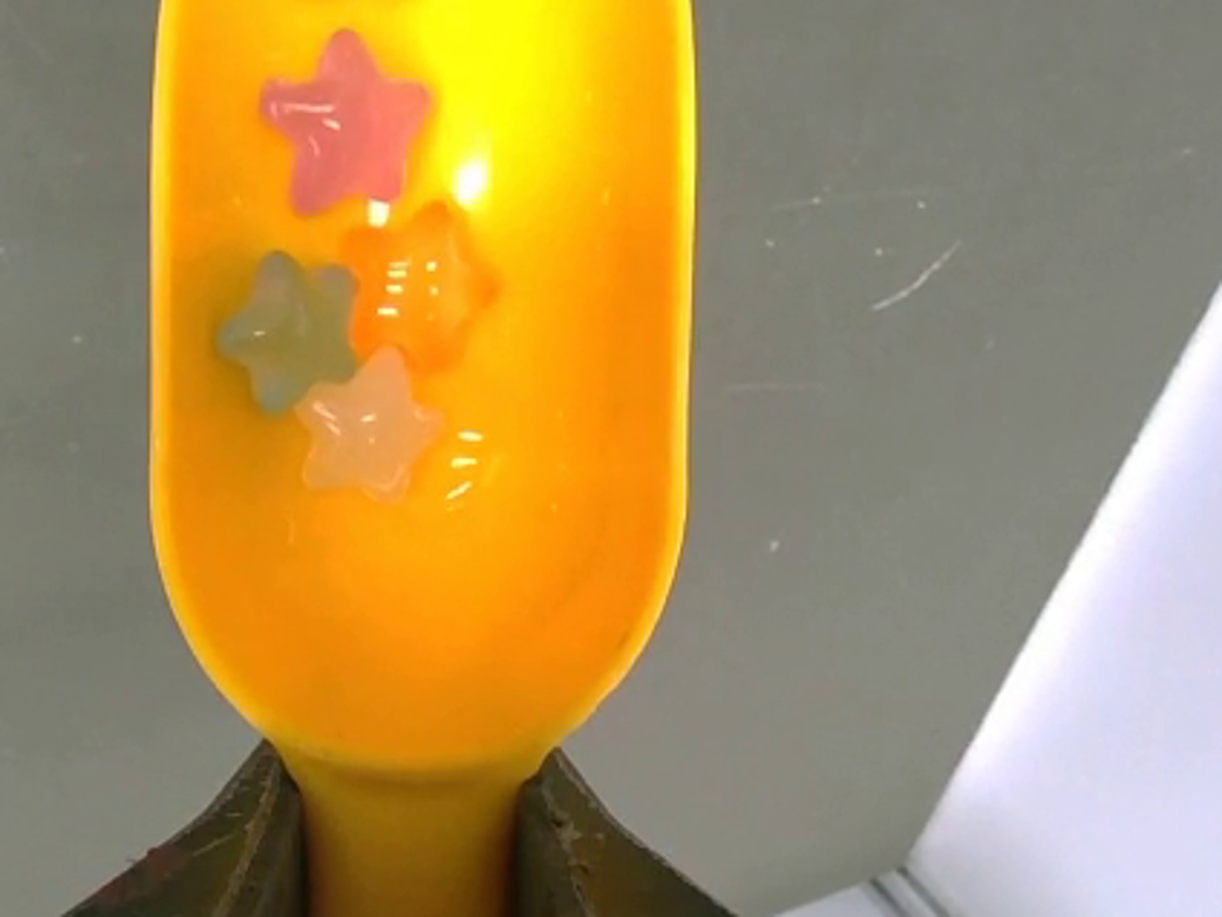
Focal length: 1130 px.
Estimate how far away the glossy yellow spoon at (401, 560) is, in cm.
11.9
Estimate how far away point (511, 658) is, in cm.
11.7
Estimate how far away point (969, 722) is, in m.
0.669
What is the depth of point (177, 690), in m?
0.386
